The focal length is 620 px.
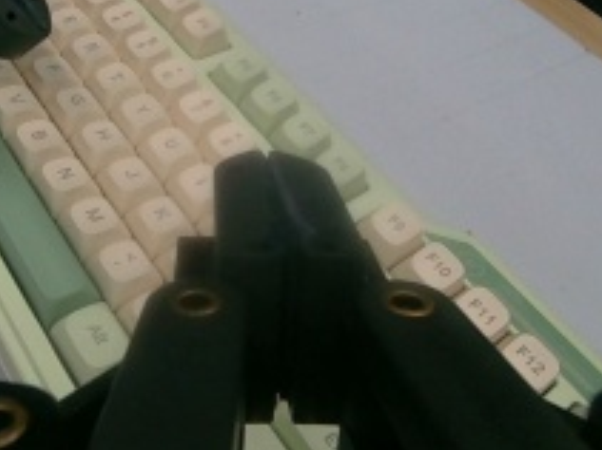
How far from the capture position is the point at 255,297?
0.082 m

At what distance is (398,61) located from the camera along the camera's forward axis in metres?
0.343

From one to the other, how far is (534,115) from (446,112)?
0.055 meters

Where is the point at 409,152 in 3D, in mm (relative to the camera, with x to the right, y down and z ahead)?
(50, -34, 299)

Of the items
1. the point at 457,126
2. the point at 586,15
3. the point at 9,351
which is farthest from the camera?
the point at 586,15

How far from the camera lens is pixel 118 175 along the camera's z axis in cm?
19.7

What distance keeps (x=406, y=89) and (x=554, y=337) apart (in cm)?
16.0

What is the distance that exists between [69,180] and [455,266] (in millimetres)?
126

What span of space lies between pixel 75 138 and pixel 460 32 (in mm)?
261

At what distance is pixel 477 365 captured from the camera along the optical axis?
6.7 centimetres

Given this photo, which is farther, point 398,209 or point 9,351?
point 398,209

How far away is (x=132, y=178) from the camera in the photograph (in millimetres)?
198

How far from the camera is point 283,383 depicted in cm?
8.5

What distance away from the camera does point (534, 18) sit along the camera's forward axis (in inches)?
16.50

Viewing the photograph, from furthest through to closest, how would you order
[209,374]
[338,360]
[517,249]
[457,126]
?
[457,126], [517,249], [338,360], [209,374]

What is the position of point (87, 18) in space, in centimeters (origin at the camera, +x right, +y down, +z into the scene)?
(-8.6, -8.4, 23.7)

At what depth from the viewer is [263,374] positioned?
8.3 centimetres

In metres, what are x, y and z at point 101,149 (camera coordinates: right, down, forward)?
(-0.067, -0.025, 0.201)

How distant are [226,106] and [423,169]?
10.4cm

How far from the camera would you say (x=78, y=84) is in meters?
0.216

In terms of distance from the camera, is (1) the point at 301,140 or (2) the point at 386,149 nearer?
(1) the point at 301,140

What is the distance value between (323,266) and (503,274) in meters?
0.156

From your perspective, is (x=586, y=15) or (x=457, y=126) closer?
(x=457, y=126)
